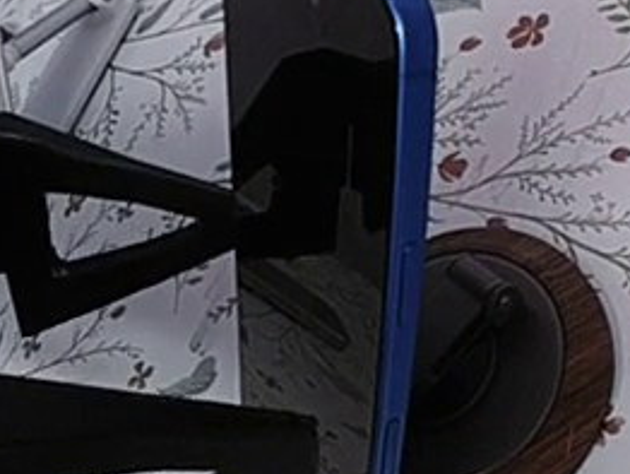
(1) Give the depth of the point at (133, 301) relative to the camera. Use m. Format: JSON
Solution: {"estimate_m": 0.333}
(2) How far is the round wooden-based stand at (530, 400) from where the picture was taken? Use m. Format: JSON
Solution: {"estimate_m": 0.203}
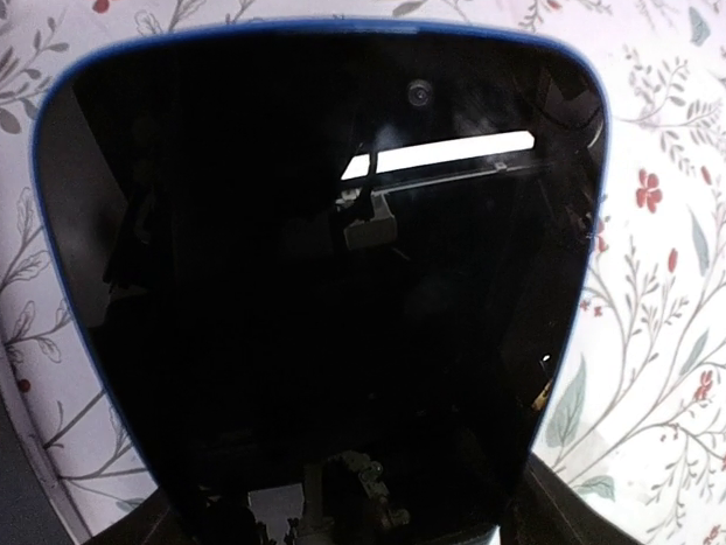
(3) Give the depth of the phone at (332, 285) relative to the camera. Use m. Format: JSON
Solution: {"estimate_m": 0.097}
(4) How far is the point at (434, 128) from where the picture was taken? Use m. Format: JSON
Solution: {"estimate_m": 0.106}
